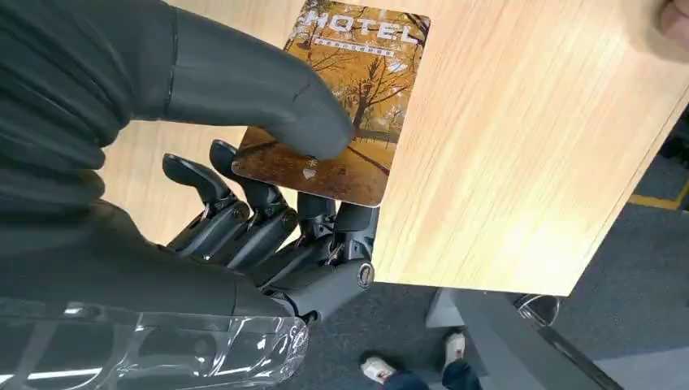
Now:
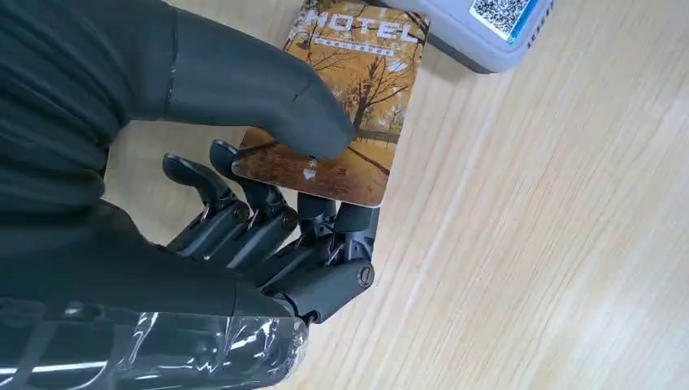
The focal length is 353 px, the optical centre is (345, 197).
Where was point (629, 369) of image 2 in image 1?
[496, 229]
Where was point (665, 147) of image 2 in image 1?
[510, 37]
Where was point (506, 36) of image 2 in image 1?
out of view
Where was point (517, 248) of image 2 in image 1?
hidden
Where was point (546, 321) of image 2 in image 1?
[424, 190]
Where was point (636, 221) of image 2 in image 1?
[491, 103]
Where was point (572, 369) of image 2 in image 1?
[450, 230]
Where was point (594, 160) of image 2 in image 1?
[450, 48]
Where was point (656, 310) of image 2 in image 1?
[514, 180]
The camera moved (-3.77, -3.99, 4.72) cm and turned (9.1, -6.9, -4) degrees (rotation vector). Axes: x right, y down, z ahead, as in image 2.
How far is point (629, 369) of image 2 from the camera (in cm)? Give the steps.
Match in image 1: (496, 229)
Lens distortion: small
Corrected for the turn = (496, 229) rotated by (-9.1, 6.9, 4) degrees = (550, 304)
Shift in x = 550 - 629 = -79 px
Pixels from centre = 550 - 345 = 205 px
Depth = (focal length * move right - pixels from centre * move ahead) / shift = (353 * (-3.77) - 205 * 4.72) / (-79) = (-1330.81 - 967.6) / (-79) = -2298.41 / (-79) = 29.1 cm
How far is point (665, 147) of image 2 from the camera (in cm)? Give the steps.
Match in image 1: (510, 37)
Lens distortion: small
Corrected for the turn = (510, 37) rotated by (-9.1, 6.9, 4) degrees = (563, 106)
Shift in x = 563 - 665 = -102 px
Pixels from centre = 563 - 345 = 218 px
Depth = (focal length * move right - pixels from centre * move ahead) / shift = (353 * (-3.77) - 218 * 4.72) / (-102) = (-1330.81 - 1028.96) / (-102) = -2359.77 / (-102) = 23.1 cm
